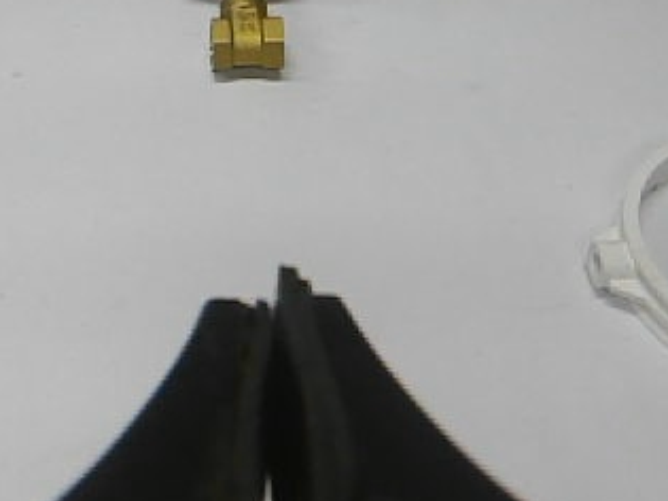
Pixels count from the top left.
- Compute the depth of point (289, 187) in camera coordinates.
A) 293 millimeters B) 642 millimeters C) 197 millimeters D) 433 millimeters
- D) 433 millimeters
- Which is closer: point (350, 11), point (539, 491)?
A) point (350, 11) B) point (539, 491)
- B) point (539, 491)
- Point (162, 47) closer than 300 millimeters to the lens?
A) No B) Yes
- A) No
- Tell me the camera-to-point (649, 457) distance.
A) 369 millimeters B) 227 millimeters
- A) 369 millimeters
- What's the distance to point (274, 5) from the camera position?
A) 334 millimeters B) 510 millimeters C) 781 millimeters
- B) 510 millimeters
